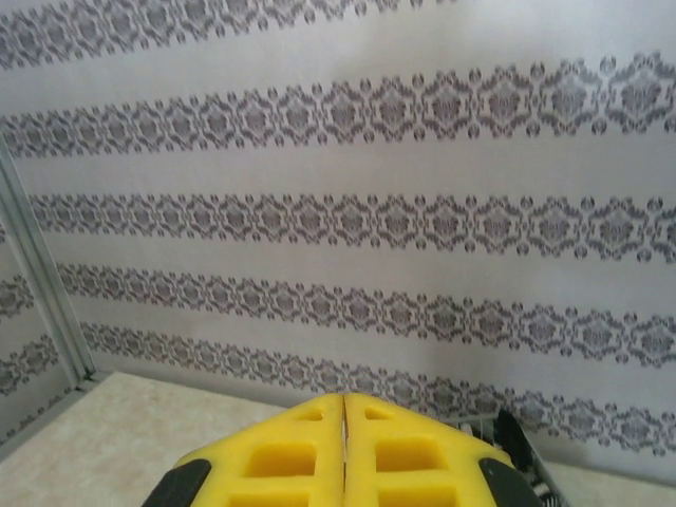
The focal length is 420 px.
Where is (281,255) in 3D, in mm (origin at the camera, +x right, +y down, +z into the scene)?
(-82, -4, 606)

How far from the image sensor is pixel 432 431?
72 millimetres

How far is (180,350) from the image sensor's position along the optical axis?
0.774 metres

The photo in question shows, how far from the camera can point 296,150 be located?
1.744 feet

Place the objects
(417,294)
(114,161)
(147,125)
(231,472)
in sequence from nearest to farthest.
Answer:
(231,472)
(417,294)
(147,125)
(114,161)

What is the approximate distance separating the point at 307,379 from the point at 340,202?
31.5 cm

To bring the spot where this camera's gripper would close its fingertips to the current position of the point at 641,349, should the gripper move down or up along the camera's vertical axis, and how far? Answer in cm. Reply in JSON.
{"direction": "down", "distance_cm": 7.1}

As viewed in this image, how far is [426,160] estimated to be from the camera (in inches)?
18.89

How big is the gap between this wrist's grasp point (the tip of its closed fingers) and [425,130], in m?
0.426

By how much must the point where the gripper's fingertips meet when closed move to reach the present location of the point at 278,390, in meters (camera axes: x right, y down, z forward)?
(-0.105, 0.195, 0.630)

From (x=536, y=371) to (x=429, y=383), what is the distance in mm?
147

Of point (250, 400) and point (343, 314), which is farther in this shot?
point (250, 400)

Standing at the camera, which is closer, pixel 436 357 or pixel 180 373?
pixel 436 357

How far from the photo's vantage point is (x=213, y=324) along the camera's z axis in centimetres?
71.4

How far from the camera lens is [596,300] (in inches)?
18.71

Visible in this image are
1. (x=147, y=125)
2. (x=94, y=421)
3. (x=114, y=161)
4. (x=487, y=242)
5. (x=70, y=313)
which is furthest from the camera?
(x=70, y=313)

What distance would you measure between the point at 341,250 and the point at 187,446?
1.325 ft

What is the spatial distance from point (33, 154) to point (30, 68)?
14.3 cm

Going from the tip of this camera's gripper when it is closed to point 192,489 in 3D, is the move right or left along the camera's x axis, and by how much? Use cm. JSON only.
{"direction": "left", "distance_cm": 2.1}

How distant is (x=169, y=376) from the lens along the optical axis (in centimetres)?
81.7

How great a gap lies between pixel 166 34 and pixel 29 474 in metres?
0.680

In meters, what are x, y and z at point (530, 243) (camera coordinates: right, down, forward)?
(0.221, -0.017, 0.476)

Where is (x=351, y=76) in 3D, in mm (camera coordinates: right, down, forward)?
(15, -207, 472)

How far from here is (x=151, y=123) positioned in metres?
0.590

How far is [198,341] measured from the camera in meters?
0.746

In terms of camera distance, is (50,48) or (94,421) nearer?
(50,48)

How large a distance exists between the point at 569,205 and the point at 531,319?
0.489 feet
